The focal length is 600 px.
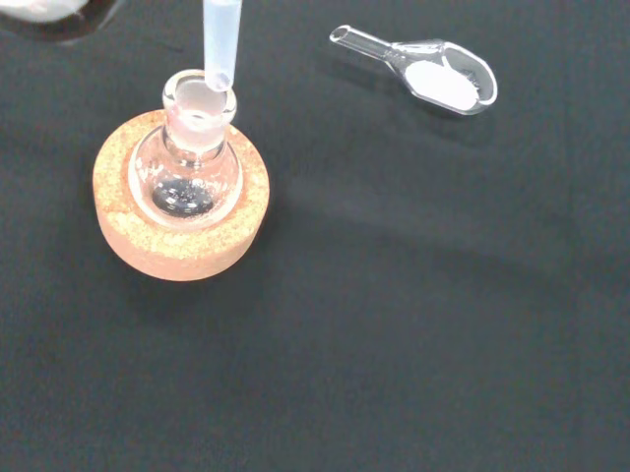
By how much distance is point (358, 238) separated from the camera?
12.68 inches

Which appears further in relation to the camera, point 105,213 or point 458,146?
point 458,146

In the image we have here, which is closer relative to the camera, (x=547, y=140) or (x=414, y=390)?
(x=414, y=390)

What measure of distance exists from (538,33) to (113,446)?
372mm

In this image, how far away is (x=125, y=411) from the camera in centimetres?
25.9

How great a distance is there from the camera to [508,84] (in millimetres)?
396

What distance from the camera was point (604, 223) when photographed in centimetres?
37.3

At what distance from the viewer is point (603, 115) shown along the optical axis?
0.409 meters

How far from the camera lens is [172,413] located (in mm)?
264

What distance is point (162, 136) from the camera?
24.1cm

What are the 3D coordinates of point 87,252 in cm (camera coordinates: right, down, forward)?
(-10.7, 0.7, 28.0)

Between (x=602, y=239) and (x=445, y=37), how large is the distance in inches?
6.38

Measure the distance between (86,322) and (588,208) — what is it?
0.965 ft

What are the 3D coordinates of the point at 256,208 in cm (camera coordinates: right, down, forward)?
(-2.9, -1.3, 28.0)

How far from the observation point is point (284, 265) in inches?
11.99

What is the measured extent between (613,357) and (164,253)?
251 millimetres

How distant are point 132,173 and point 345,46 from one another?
6.59 inches

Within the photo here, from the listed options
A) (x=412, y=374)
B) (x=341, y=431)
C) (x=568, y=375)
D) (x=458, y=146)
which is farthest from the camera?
(x=458, y=146)

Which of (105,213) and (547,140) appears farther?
(547,140)

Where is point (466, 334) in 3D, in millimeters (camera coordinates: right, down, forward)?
(78, 52, 318)

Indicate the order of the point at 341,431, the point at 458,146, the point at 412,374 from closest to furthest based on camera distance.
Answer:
the point at 341,431, the point at 412,374, the point at 458,146

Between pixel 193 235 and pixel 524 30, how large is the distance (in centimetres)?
28.8

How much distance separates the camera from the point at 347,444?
0.917 feet
